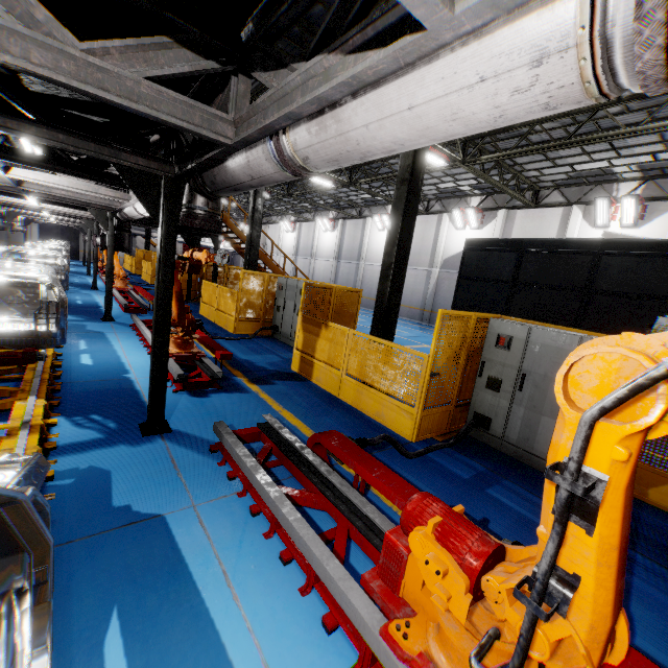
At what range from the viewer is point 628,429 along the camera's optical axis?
3.79 ft

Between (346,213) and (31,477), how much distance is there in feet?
99.4

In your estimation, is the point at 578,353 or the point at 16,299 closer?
the point at 578,353

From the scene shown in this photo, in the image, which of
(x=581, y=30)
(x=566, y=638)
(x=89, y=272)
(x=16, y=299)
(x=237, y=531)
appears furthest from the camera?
(x=89, y=272)

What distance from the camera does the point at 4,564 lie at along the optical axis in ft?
5.91

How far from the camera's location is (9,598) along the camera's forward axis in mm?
1824

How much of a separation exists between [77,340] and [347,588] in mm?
8892

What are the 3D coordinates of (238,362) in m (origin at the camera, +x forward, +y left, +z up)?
(8.48, 2.43, -0.73)

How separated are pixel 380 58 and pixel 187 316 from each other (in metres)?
6.36

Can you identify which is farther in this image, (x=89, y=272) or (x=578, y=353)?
(x=89, y=272)

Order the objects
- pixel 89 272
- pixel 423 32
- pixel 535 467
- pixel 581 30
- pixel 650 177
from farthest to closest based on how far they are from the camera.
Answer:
pixel 89 272 → pixel 650 177 → pixel 535 467 → pixel 423 32 → pixel 581 30

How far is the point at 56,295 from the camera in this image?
500 centimetres

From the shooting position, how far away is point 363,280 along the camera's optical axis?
30.3 metres

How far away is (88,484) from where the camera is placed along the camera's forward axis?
3.49 m

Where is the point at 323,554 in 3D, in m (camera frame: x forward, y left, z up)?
(2.59, 0.09, -1.71)

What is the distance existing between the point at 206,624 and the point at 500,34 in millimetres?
3584

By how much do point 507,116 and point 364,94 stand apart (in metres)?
0.71

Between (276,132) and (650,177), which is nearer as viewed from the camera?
(276,132)

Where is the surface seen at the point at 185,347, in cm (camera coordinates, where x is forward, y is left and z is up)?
(709, 316, -28)

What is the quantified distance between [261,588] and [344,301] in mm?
7239

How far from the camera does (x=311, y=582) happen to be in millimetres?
2666

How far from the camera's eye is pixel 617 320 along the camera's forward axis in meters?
8.63

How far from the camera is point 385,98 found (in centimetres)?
157
